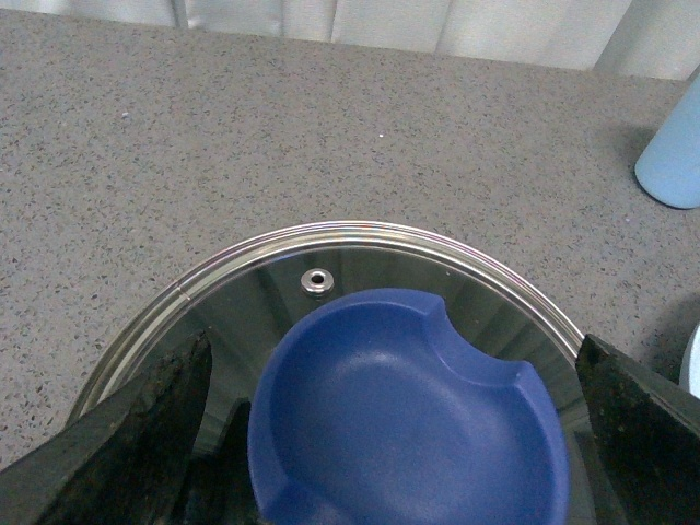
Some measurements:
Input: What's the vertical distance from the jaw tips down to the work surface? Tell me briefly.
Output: The tips are 12.1 cm up.
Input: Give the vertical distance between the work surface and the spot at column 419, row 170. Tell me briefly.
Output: Its height is 0.0 cm.
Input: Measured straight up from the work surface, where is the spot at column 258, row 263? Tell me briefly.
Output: It's 8.8 cm up.
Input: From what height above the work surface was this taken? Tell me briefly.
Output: It's 21.4 cm up.
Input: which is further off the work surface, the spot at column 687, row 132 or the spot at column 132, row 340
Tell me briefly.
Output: The spot at column 132, row 340 is higher.
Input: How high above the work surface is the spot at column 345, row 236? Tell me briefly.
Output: Its height is 9.2 cm.
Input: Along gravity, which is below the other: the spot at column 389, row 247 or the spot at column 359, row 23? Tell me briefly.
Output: It's the spot at column 359, row 23.
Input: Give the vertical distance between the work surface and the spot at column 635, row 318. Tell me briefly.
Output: It's 0.0 cm up.
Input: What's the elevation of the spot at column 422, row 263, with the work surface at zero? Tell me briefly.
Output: Its height is 8.8 cm.
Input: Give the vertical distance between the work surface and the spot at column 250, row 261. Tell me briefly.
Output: It's 9.0 cm up.
